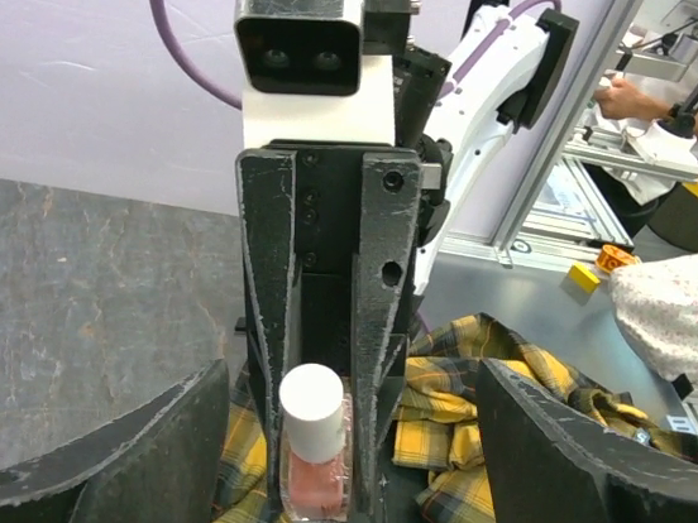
Could you tell me the width of the small polish bottle located at [316, 404]? Roughly is fine. 0.02 metres
